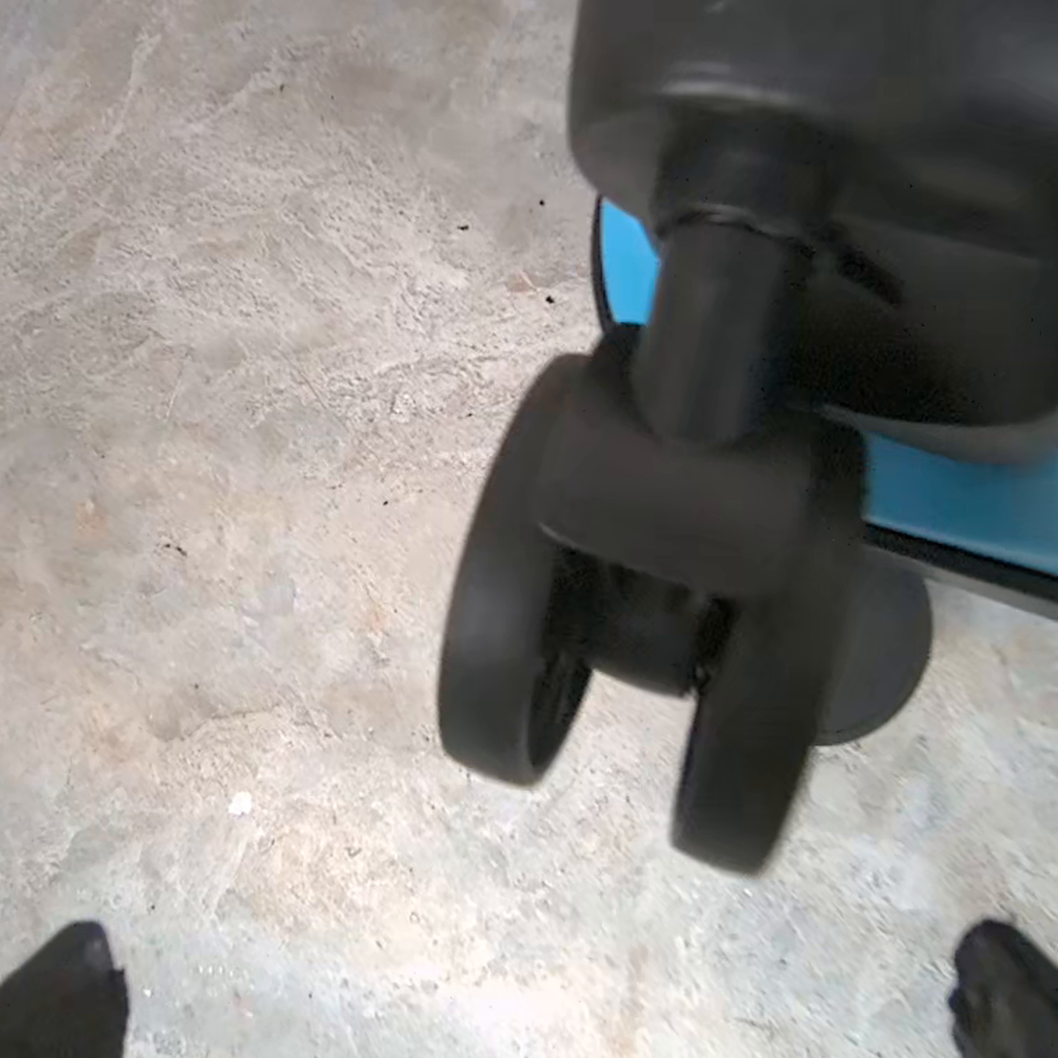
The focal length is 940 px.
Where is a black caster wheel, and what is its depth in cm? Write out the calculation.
Location: (513, 676)
Opposite edges: (500, 778), (555, 362)
Size in pixels = √((555 - 500)² + (778 - 362)²) = 420 px
Real size ≈ 4.9 cm
Depth = focal length × real size / size in pixels = 940 × 4.9 / 420 = 11.0 cm
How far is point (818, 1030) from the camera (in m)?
0.27
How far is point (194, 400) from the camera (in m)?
0.34
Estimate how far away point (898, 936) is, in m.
0.26
